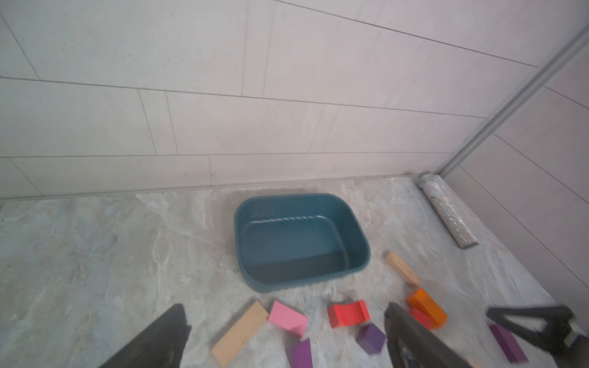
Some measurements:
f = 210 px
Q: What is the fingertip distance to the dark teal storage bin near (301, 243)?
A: Approx. 13.2 in.
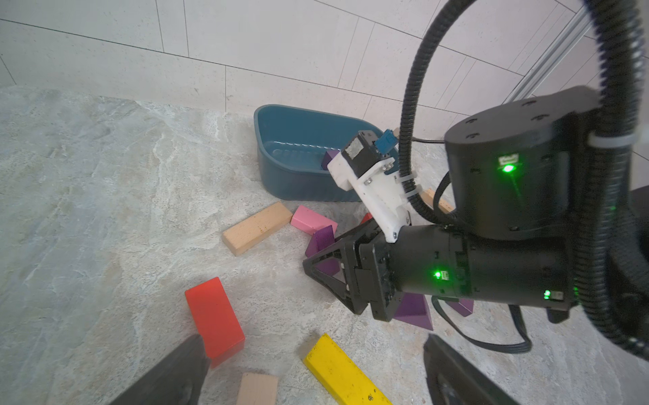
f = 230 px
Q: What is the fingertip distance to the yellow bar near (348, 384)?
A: Approx. 5.8 in.
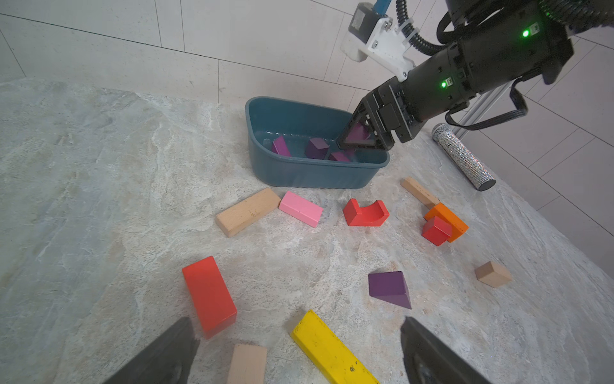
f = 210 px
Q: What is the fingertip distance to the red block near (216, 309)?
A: Approx. 5.3 in.
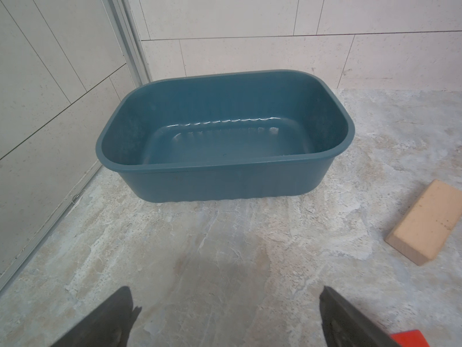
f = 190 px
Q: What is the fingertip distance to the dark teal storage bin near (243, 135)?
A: Approx. 8.7 in.
